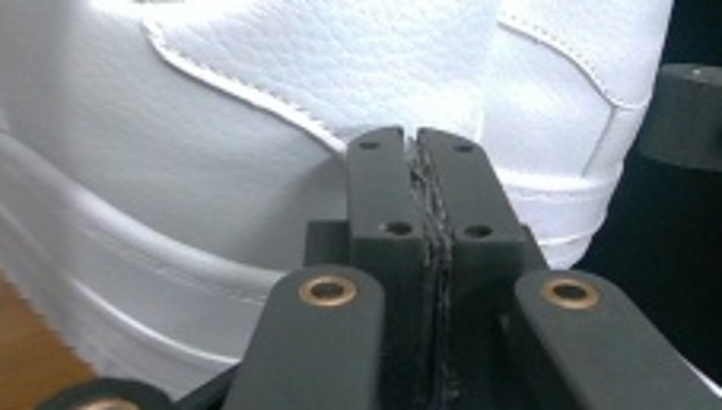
In this image, the depth of the spot at pixel column 586, row 370 is roughly 2.5 inches.
Between the spot at pixel column 46, row 348 and the spot at pixel column 271, row 265, the greater distance from the camera belongs to the spot at pixel column 46, row 348.
The camera sees the spot at pixel column 383, row 157 at a depth of 4.3 inches.
The estimated depth of the spot at pixel column 605, row 395 from the camera is 2.4 inches.
The estimated depth of the spot at pixel column 122, row 389 from the camera is 2.5 inches.
The z-distance from the camera to the spot at pixel column 386, row 255 is 3.3 inches.
